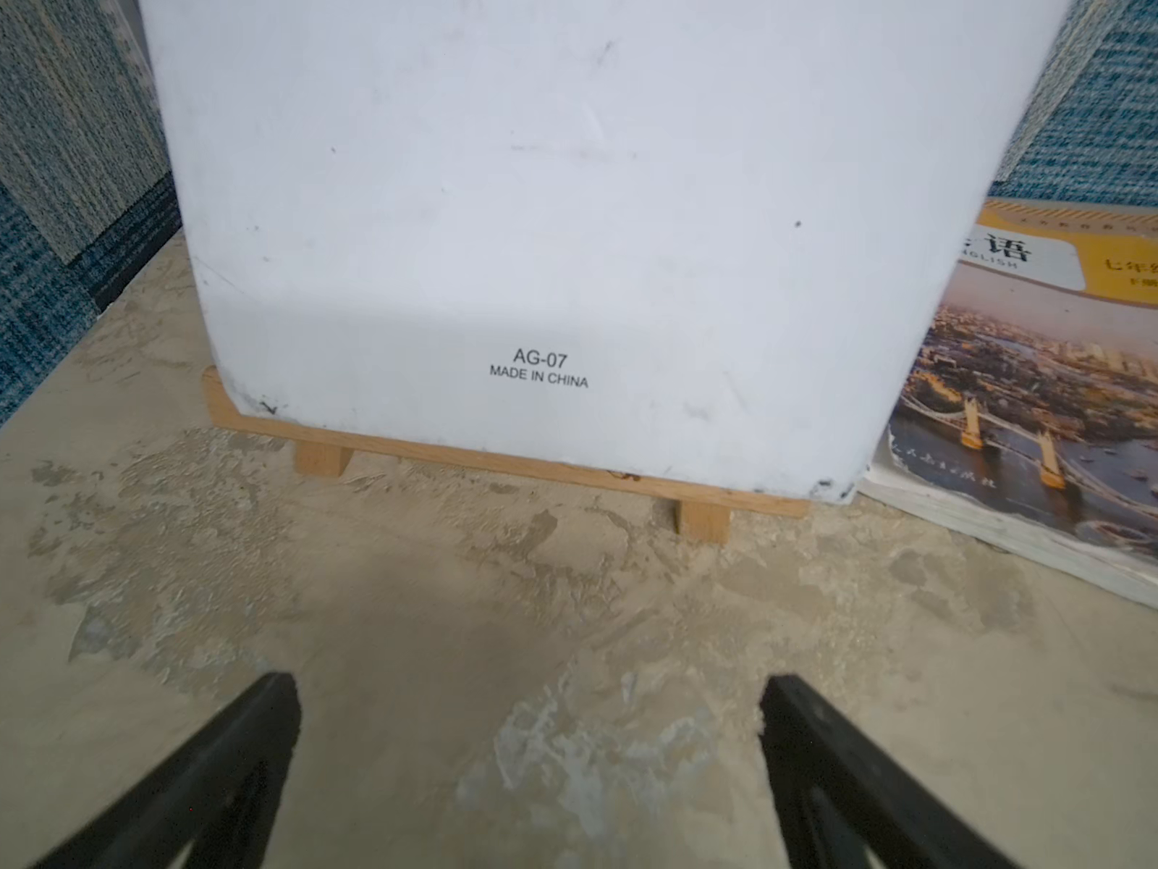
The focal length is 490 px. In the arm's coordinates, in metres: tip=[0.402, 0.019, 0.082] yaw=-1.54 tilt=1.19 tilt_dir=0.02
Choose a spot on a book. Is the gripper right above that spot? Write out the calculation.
Book: at (1066, 442)
Where the gripper would land: (527, 758)
Offset right in the image ≈ 0.222 m
Offset up in the image ≈ 0.101 m
Image right, in the arm's axes = (cos(yaw), sin(yaw)) = (cos(-1.54), sin(-1.54)) = (0.031, -1.000)
Image up, in the arm's axes = (-sin(yaw), cos(yaw)) = (1.000, 0.031)
Move = offset right * image right + offset up * image up = 0.222 * (0.031, -1.000) + 0.101 * (1.000, 0.031) = (0.108, -0.219) m
New position = tip + move = (0.402, 0.019) + (0.108, -0.219) = (0.510, -0.200) m
Length of the move = sqrt(0.108^2 + (-0.219)^2) = 0.244 m
Lined up (within 0.02 m)? 0.244 >= 0.02, so no
